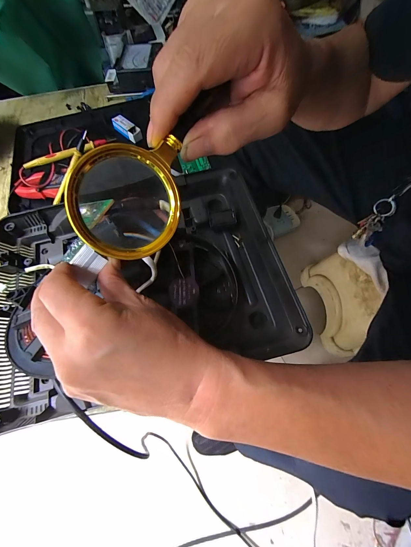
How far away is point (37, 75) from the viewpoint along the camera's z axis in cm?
51.2

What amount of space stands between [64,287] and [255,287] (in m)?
0.231

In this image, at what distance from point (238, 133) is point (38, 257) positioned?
345 millimetres

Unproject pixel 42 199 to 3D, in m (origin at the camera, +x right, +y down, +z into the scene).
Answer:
(-0.270, -0.123, 0.404)

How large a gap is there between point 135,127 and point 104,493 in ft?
3.015

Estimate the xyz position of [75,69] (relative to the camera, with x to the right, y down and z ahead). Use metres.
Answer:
(-0.320, -0.502, 0.601)

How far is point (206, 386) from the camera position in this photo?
159 mm

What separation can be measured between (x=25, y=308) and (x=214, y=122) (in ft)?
0.967

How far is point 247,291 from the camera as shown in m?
0.322

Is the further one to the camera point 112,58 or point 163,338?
point 112,58

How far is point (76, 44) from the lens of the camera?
0.555 meters

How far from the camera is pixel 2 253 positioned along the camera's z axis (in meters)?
0.321

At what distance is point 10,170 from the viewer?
454mm

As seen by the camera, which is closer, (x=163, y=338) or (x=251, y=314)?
(x=163, y=338)

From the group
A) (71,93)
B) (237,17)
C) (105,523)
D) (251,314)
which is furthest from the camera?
(105,523)

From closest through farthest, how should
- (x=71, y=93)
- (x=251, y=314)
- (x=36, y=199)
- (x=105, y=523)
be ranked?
(x=251, y=314) < (x=36, y=199) < (x=71, y=93) < (x=105, y=523)

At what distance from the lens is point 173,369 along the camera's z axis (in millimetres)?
154

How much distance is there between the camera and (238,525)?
1.926ft

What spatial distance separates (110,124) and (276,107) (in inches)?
18.07

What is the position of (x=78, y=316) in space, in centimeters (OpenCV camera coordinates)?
(-7.3, 2.5, 14.0)

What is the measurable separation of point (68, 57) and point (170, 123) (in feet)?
2.168

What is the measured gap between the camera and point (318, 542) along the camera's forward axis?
585 millimetres
